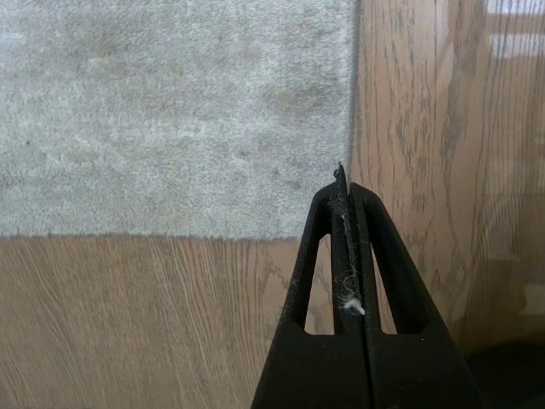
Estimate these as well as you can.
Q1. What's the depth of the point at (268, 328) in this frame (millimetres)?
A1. 568 mm

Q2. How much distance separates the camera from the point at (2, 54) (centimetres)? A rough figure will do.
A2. 46 cm

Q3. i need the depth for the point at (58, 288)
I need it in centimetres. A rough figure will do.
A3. 58 cm

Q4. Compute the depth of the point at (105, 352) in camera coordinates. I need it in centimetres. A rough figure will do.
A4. 61 cm

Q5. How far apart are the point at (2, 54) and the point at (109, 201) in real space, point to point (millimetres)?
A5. 172 mm

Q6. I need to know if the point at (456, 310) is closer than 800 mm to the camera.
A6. yep

